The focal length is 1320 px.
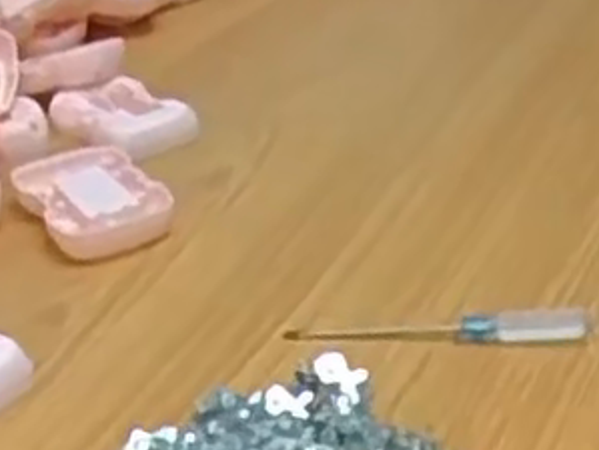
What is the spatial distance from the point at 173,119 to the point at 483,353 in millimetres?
270

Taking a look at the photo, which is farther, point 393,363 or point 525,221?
point 525,221

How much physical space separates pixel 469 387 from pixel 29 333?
0.601ft

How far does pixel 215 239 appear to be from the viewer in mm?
608

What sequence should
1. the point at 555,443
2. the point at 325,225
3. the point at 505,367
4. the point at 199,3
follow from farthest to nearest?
the point at 199,3, the point at 325,225, the point at 505,367, the point at 555,443

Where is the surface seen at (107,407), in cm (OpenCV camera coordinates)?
(-7.1, 6.7, 50.6)

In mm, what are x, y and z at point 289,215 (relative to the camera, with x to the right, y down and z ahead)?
(-5, -5, 629)

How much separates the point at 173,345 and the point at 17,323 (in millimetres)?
68

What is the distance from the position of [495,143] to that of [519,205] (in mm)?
70

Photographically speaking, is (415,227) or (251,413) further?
(415,227)

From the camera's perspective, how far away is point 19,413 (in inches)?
19.75

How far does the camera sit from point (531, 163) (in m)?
0.663

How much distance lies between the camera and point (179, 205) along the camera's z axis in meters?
0.622

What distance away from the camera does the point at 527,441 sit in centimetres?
45.4

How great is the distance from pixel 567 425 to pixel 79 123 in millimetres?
364

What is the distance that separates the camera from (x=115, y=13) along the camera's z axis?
88.0cm

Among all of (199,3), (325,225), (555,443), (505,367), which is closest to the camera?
(555,443)

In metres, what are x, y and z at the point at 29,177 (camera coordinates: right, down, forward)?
(-0.129, -0.024, 0.650)

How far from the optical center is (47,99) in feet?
2.473

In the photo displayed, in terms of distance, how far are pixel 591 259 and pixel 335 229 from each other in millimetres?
122

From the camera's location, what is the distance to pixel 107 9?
0.873m

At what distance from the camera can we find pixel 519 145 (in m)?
0.681

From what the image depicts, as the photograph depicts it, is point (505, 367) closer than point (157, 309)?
Yes
